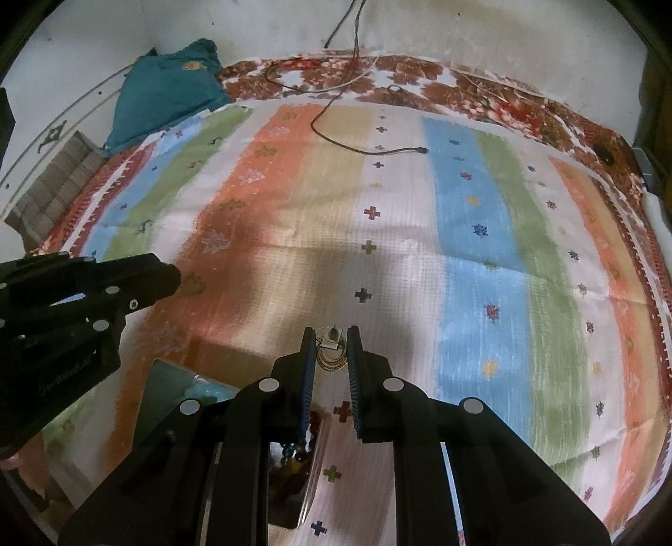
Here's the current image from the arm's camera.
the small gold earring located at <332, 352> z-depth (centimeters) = 11.9
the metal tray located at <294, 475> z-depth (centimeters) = 16.3
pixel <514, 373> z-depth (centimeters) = 20.0
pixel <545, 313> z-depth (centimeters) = 22.7
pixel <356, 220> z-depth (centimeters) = 30.3
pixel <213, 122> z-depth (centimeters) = 48.0
